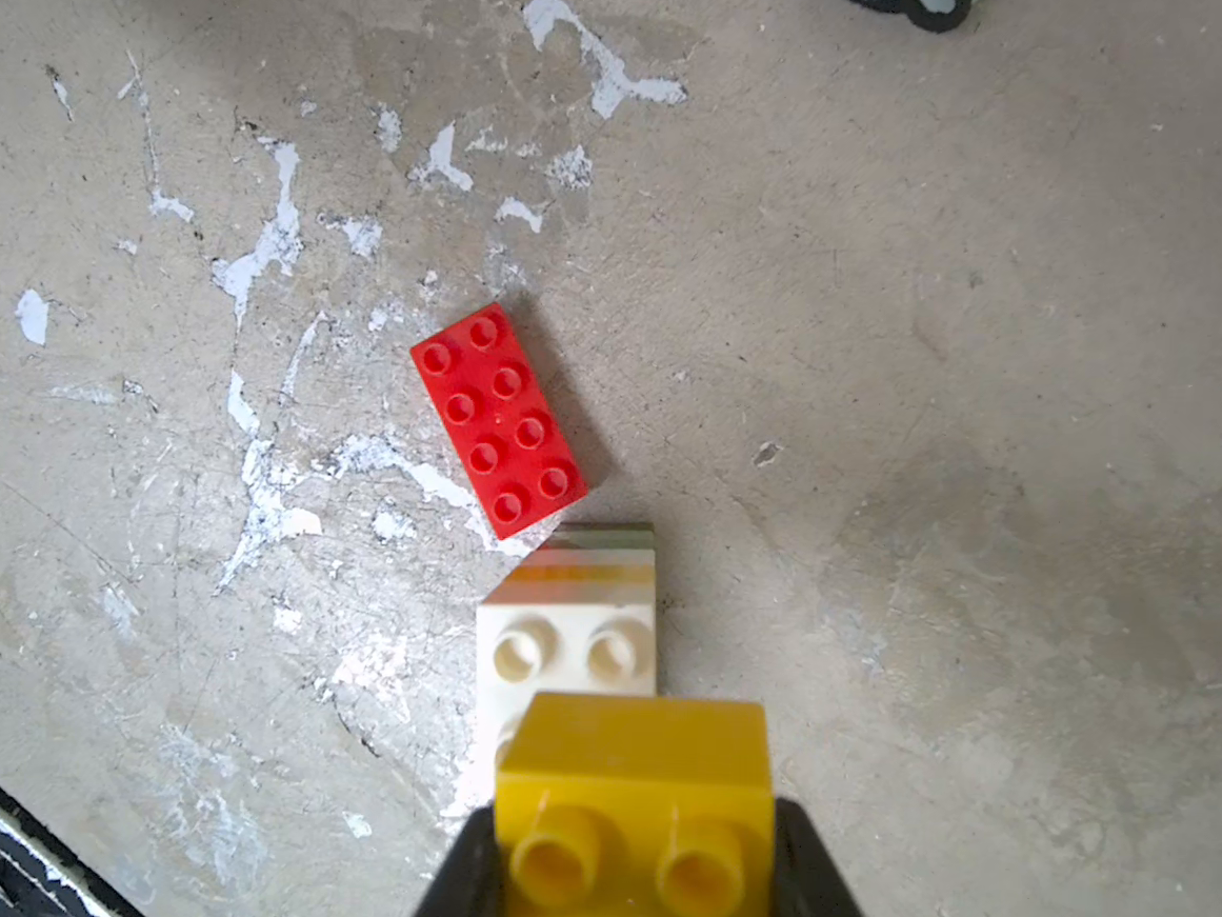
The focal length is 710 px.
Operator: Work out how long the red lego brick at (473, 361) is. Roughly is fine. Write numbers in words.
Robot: six centimetres
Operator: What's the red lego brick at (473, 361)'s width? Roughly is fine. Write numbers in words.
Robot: three centimetres
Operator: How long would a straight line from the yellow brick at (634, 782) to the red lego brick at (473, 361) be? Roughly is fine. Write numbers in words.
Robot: sixteen centimetres
